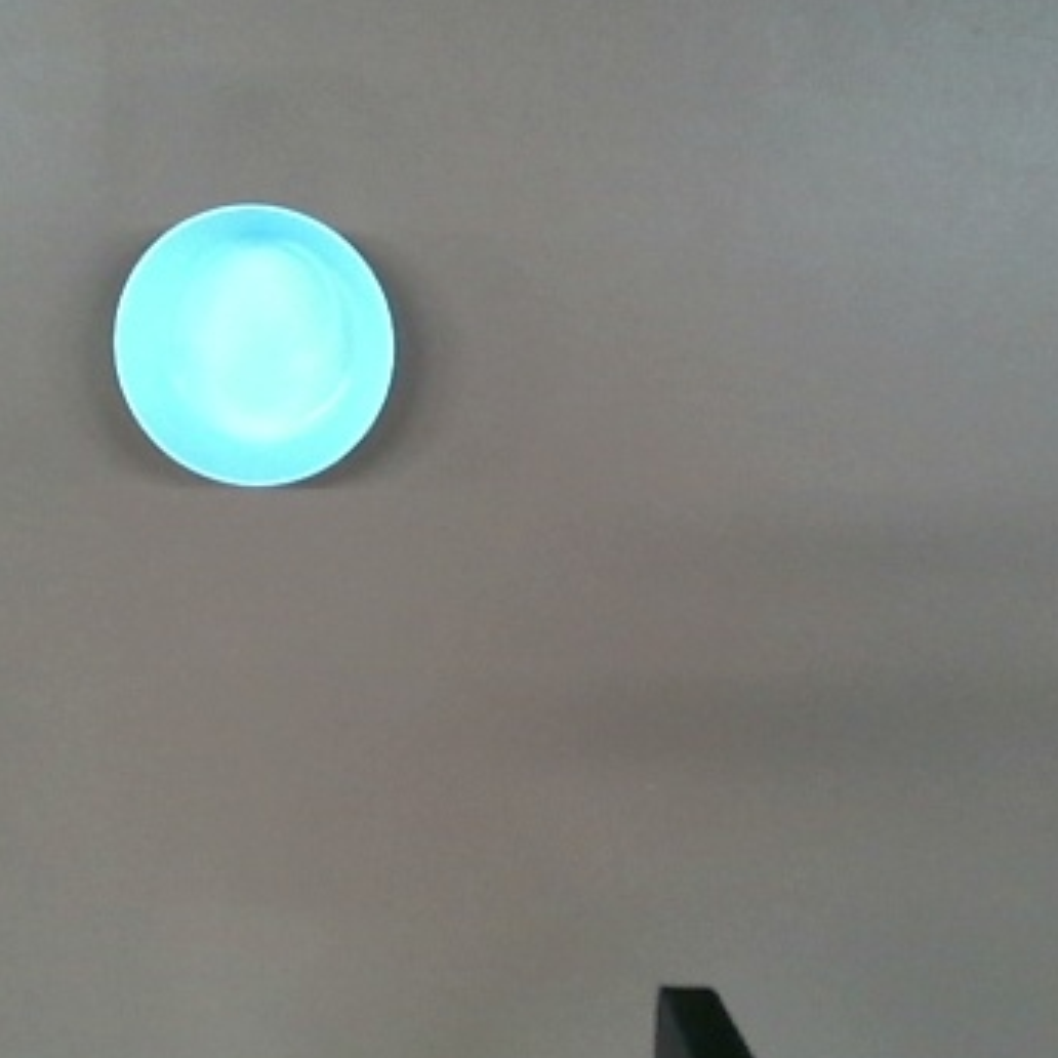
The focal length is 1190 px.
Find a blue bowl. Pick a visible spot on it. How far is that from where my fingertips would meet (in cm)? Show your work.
Where the fingertips would meet: at (317, 1013), depth ≈ 16.4 cm
Blue bowl: at (250, 342), depth ≈ 55.1 cm
Ahead = object depth − fingertip depth = 55.1 − 16.4 = 38.7 cm
Right of the fingertips ≈ -5.6 cm
Down from the fingertips ≈ -16.9 cm
Total distance = √(ahead² + right² + down²) = √(38.7² + (-5.6)² + (-16.9)²) = 42.6 cm
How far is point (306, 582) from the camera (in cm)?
58.5
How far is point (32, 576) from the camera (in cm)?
57.8
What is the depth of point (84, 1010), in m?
0.641
